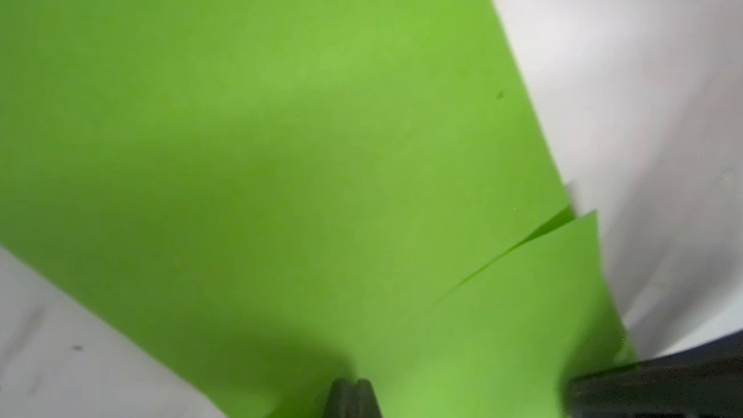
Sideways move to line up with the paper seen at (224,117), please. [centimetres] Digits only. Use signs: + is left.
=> +2.4
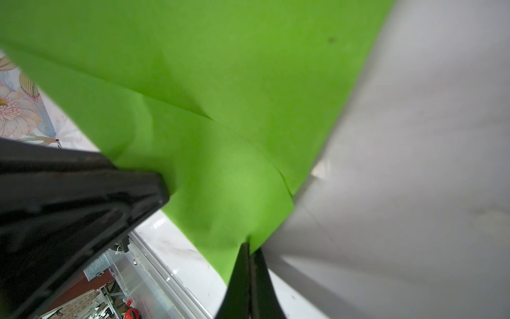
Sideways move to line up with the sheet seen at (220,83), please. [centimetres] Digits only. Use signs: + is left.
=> +0.8
